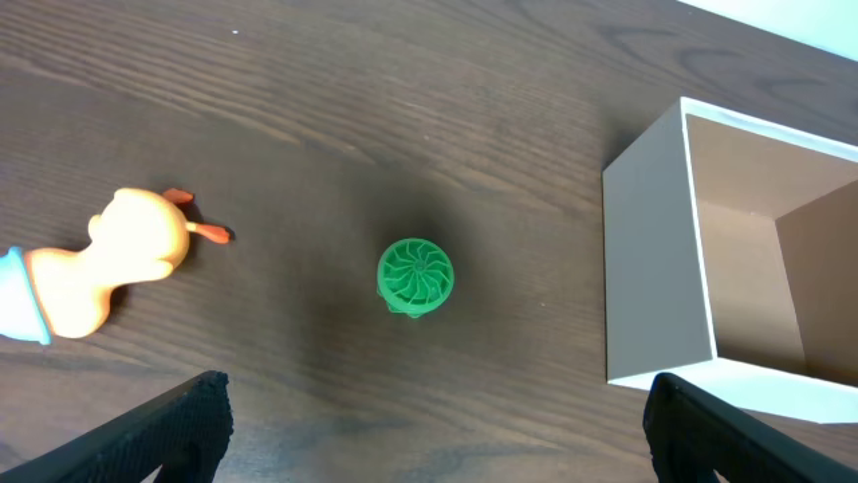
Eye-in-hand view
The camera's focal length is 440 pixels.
With image x growing to the right, if the target is the yellow duck toy at x=136, y=252 and the gripper is at the green round toy at x=416, y=267, is the error (target x minus gripper x) negative or positive?
=> negative
Knock the green round toy at x=416, y=267 into the yellow duck toy at x=136, y=252: which way does the yellow duck toy at x=136, y=252 go on camera, left or right?
=> left
